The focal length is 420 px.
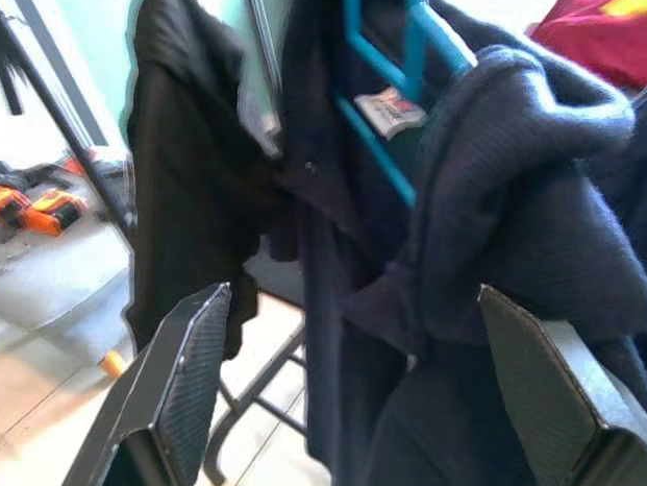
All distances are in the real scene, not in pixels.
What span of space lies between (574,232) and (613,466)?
0.050 m

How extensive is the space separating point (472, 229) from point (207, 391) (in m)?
0.075

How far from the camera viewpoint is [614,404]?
0.067 meters

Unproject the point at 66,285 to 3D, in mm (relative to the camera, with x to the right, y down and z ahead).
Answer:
(-481, 79, 782)

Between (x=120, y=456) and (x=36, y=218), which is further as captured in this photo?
(x=36, y=218)

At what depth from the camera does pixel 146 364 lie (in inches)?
3.03

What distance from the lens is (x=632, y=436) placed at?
64 millimetres

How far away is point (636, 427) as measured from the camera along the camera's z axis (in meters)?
0.064

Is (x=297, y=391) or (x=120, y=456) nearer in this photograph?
(x=120, y=456)

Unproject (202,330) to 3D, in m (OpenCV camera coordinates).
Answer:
(-0.025, 0.018, 0.089)

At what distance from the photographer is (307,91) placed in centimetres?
24.8

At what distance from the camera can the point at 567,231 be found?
97 millimetres

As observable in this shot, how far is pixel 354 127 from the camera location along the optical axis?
0.806 feet

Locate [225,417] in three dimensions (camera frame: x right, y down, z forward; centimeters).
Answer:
(-18.2, 32.4, 78.1)

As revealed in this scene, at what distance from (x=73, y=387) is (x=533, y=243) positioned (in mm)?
1133

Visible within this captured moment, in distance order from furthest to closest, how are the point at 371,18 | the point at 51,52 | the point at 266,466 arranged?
the point at 51,52
the point at 266,466
the point at 371,18

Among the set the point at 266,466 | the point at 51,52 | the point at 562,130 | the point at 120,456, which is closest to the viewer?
the point at 120,456

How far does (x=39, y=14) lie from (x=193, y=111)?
1162 millimetres

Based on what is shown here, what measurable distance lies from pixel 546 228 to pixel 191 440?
89mm

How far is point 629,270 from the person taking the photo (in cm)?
9.7

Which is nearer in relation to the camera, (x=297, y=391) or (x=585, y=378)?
(x=585, y=378)

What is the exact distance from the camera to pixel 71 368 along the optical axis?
101.5 centimetres
